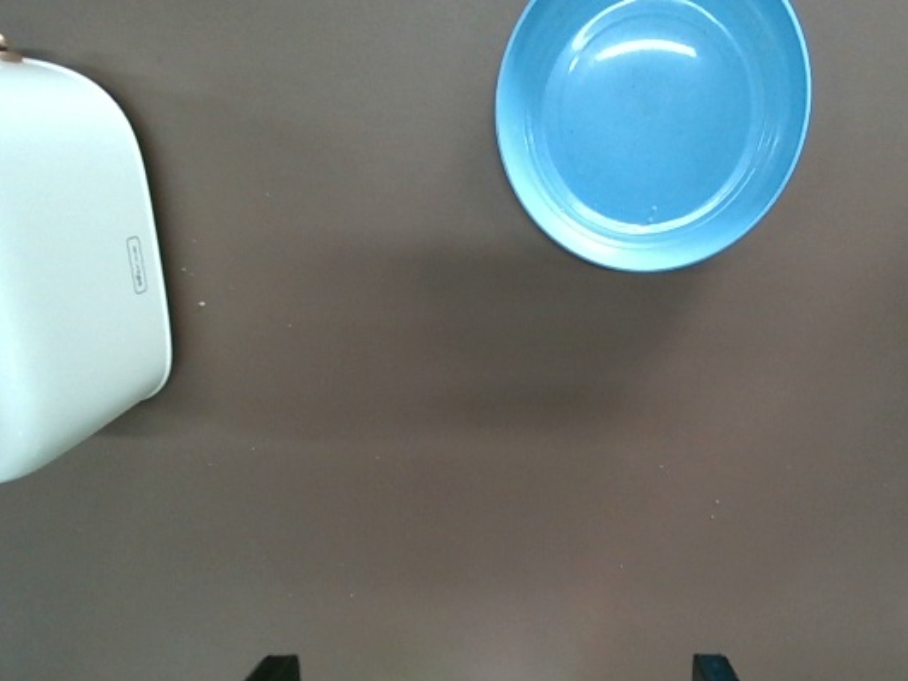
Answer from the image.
When the gripper slides sideways to push the toaster, which side of the gripper trails, right or left, from the camera's view?
right
Which way should the camera pan to bring the toaster to the middle of the frame: left or right?
left
If you stood opposite the camera facing the lens, which side is the empty blue plate @ (655,125) on, right or left?
left
If this photo were printed mirror-reversed across a two-page spread, which page would the empty blue plate @ (655,125) be on, left or right?
left
